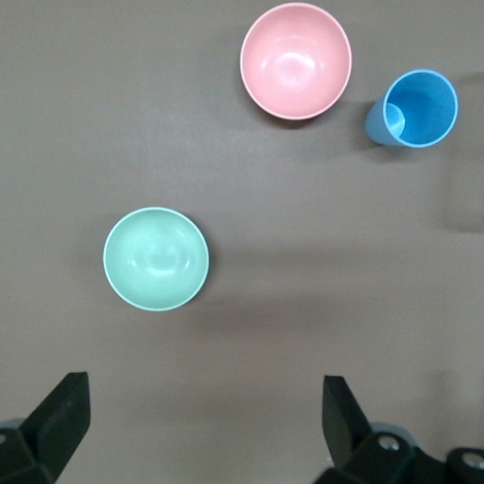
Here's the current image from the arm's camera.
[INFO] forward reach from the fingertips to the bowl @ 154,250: 38.9 centimetres
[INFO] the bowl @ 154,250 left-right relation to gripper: left
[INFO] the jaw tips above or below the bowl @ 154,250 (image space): below
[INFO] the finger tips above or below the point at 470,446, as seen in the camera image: above
